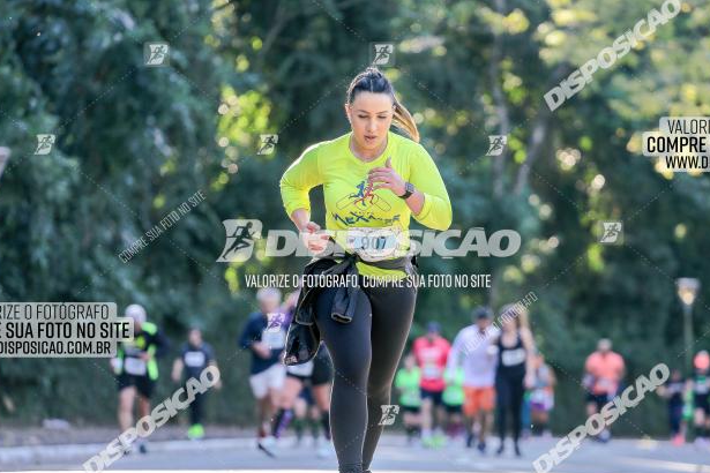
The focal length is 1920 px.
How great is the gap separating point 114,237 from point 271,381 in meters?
7.67

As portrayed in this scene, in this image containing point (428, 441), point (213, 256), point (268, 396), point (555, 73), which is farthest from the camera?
point (555, 73)

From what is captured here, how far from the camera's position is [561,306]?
4442 centimetres

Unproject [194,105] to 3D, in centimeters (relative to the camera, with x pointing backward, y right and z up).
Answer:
(-2777, -232, 189)

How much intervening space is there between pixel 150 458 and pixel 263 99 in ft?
55.4

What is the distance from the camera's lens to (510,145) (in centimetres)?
4396

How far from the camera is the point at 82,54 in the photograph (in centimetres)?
2644

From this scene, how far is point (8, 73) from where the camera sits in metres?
24.3

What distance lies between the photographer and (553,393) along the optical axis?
141 ft

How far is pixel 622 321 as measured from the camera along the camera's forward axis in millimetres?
45484

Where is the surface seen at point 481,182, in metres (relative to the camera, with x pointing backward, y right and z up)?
(-40.17, 2.66, 1.12)

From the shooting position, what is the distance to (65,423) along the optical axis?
27.4 meters

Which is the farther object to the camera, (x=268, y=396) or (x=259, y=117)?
(x=259, y=117)

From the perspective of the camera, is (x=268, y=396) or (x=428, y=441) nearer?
(x=268, y=396)

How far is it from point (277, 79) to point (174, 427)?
750 centimetres

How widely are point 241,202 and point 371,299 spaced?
2469 centimetres

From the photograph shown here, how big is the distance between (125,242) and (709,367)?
16.0 metres

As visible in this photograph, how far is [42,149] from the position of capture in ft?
79.6

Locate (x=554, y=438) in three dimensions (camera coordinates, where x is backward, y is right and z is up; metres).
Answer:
(-33.35, 3.48, -3.53)

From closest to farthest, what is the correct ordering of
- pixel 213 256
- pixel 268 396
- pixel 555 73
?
pixel 268 396
pixel 213 256
pixel 555 73

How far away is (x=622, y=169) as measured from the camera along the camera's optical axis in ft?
144

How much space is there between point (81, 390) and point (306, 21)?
932 centimetres

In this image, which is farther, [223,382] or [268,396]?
[223,382]
